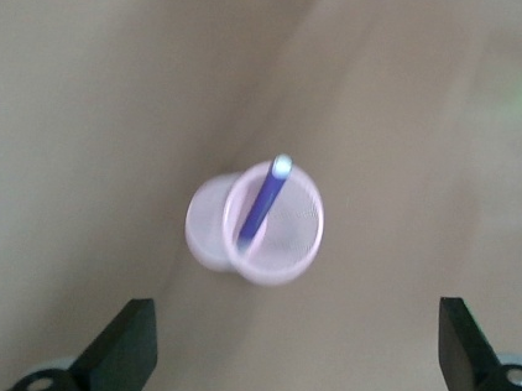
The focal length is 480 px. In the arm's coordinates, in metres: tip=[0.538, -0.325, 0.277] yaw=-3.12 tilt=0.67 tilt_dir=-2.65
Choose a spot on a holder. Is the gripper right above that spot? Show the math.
Holder: at (295, 241)
Where the gripper would land: (116, 261)
Offset right in the image ~ 0.124 m
Offset up in the image ~ 0.013 m
Image right, in the arm's axes = (cos(yaw), sin(yaw)) = (cos(-3.12), sin(-3.12)) = (-1.000, -0.022)
Image up, in the arm's axes = (-sin(yaw), cos(yaw)) = (0.022, -1.000)
Move = offset right * image right + offset up * image up = 0.124 * (-1.000, -0.022) + 0.013 * (0.022, -1.000) = (-0.124, -0.016) m
New position = tip + move = (0.538, -0.325) + (-0.124, -0.016) = (0.414, -0.341) m
Length of the move = sqrt((-0.124)**2 + (-0.016)**2) = 0.125 m
Lined up (within 0.02 m)? 0.125 >= 0.02, so no
